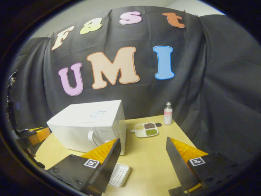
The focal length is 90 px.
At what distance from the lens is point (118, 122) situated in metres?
0.429

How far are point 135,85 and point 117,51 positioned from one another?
32.0 cm

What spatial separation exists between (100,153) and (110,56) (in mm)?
664

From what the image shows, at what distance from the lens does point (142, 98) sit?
28.16 inches

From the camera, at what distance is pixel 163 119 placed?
0.694 m

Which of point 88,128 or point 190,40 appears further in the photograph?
point 190,40

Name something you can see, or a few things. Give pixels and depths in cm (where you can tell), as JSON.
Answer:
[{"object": "divided tray", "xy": [146, 129], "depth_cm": 59.4}, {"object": "white ridged tray", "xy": [120, 174]}, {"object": "table", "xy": [153, 162], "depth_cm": 32.4}, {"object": "bottle", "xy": [168, 113], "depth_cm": 58.5}, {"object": "oven", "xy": [87, 126], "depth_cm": 32.3}]

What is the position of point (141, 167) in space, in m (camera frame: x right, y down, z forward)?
(0.039, 0.363, 0.307)

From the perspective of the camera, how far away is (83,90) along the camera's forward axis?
68.7 cm

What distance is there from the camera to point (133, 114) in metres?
0.759

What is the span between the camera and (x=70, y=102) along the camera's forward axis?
73.2 cm

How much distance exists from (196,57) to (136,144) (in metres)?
0.909

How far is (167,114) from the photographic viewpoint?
588 millimetres

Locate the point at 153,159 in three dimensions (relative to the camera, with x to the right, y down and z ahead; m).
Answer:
(0.100, 0.341, 0.346)

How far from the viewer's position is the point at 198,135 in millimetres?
757

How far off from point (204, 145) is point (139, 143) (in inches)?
32.91

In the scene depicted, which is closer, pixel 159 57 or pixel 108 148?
pixel 108 148

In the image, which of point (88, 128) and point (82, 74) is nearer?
point (88, 128)
